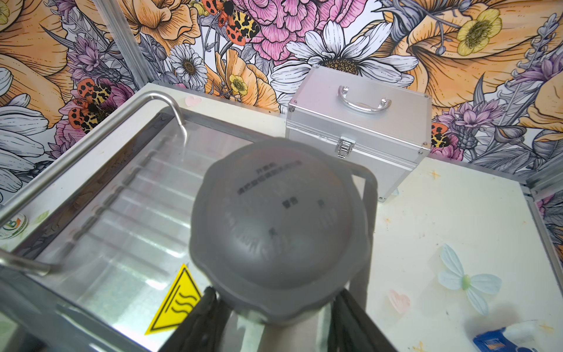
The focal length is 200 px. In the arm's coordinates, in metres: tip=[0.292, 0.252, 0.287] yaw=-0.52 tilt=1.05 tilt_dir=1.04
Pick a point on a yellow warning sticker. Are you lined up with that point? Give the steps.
Yellow warning sticker: pixel (182, 298)
Where the gripper would land if lowered vertically: (274, 316)
Gap right in the picture ≈ -0.051 m
Gap up in the picture ≈ 0.001 m
Picture right, in the arm's axes = (cos(yaw), sin(yaw)) = (cos(-0.52), sin(-0.52)) = (0.868, -0.497)
Picture up, in the arm's axes = (-sin(yaw), cos(yaw)) = (0.497, 0.868)
Move = gap right · picture right + gap up · picture up = -0.051 · (0.868, -0.497) + 0.001 · (0.497, 0.868) = (-0.044, 0.026) m
Target = tip + move = (0.292, 0.252) + (-0.044, 0.026) = (0.248, 0.278) m
Distance to move = √((-0.044)² + 0.026²) = 0.051 m
Lined up (within 0.02 m)? 0.051 ≥ 0.02, so no
